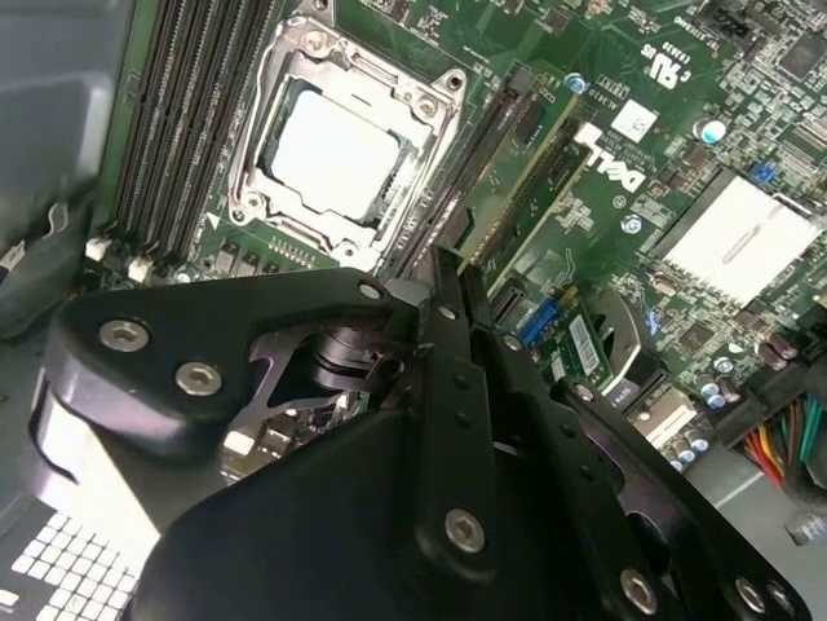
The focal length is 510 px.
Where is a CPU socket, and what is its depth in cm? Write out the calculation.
Position in the image: (345, 135)
Endpoints: (307, 244), (374, 54)
Apparent span = sqrt((374 - 307)^2 + (244 - 54)^2) = 201 px
True span: about 8.3 cm
Depth = focal length * true span / apparent span = 510 * 8.3 / 201 = 21.1 cm
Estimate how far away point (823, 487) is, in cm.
19.9
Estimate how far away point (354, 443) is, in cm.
7.8
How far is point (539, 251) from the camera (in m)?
0.223
